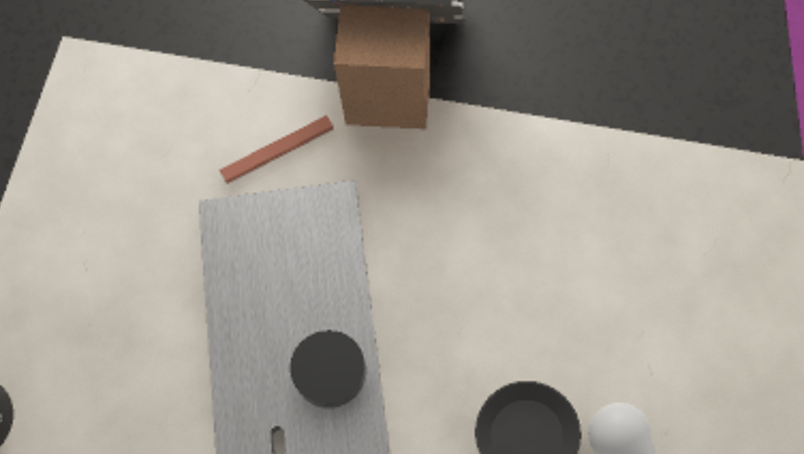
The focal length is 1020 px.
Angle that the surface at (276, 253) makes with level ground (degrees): 0
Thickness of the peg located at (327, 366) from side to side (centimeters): 4.1
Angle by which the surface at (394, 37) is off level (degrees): 0
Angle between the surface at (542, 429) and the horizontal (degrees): 0
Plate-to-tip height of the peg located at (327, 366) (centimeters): 1.3
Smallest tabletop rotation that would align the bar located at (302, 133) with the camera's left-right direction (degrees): 30
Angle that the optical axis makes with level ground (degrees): 67
